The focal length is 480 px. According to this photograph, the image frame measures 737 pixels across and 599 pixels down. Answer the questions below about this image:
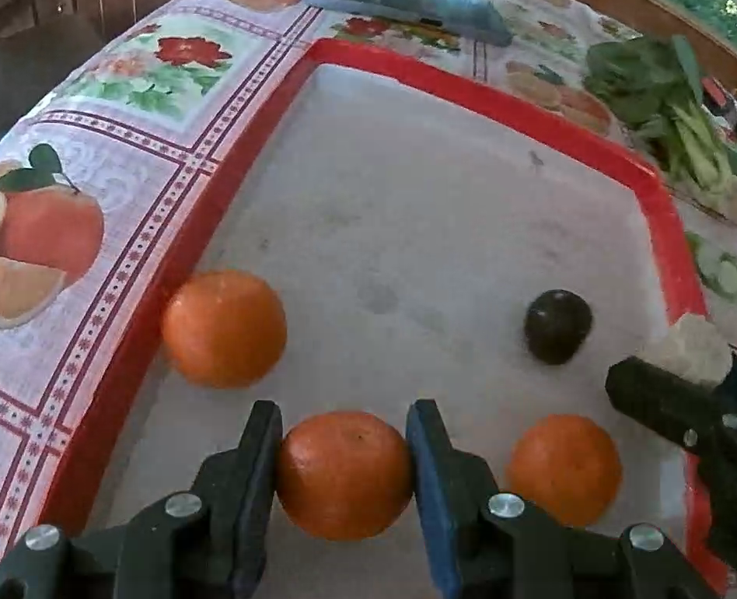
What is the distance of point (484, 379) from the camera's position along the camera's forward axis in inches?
6.44

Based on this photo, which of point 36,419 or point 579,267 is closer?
point 36,419

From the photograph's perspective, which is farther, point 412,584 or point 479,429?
point 479,429

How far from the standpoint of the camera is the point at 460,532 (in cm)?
7.2

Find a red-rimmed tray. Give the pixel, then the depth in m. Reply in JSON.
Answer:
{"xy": [656, 197], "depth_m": 0.222}

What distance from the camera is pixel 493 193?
218mm

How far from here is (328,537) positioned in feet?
0.329

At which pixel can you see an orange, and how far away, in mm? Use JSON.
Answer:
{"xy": [343, 473], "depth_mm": 98}

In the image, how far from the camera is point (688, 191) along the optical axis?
0.284 metres

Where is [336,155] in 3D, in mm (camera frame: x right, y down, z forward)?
(-14, -63, 204)

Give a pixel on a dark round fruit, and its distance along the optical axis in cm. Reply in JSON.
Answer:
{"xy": [558, 324], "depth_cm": 16.0}

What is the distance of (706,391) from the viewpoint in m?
0.114

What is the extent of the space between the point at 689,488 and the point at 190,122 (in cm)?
26.1

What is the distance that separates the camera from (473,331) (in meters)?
0.173

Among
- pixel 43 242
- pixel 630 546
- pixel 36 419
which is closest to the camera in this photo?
pixel 630 546

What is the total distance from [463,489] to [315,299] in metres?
0.095

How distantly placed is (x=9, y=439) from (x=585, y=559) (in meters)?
0.151

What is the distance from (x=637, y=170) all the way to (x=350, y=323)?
185mm

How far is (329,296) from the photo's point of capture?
6.52 inches

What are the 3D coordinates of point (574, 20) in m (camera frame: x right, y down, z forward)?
(0.224, -0.293, 0.412)
